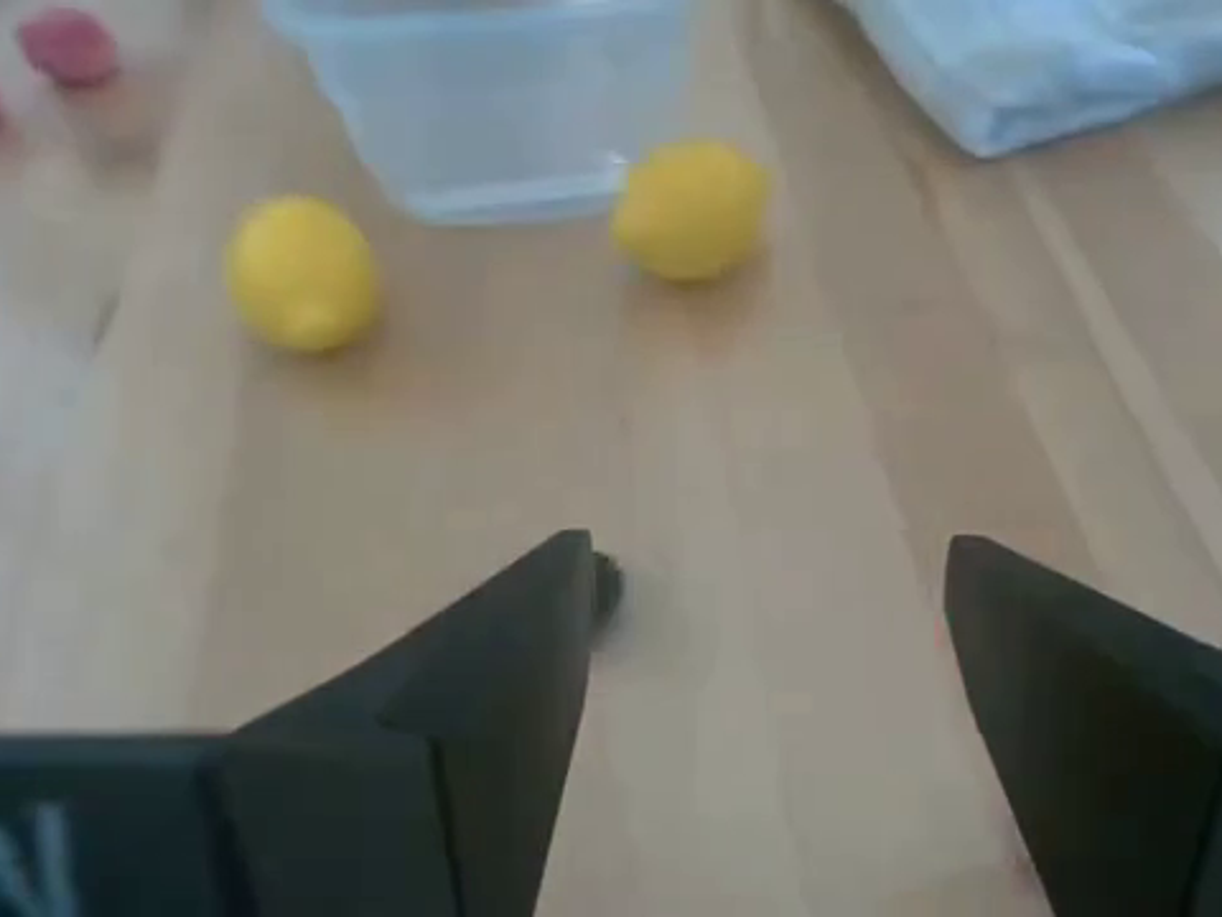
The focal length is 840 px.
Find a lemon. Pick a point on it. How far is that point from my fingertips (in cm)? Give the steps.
Where the fingertips would meet: at (773, 600), depth ≈ 10.9 cm
Lemon: at (301, 271), depth ≈ 23.8 cm
Forward = object depth − fingertip depth = 23.8 − 10.9 = 12.9 cm
Right of the fingertips ≈ -12.3 cm
Down from the fingertips ≈ -7.2 cm
Distance = √(forward² + right² + down²) = √(12.9² + (-12.3)² + (-7.2)²) = 19.2 cm
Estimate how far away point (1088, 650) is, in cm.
7.4
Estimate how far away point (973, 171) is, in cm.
31.1
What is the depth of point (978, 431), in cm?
24.5
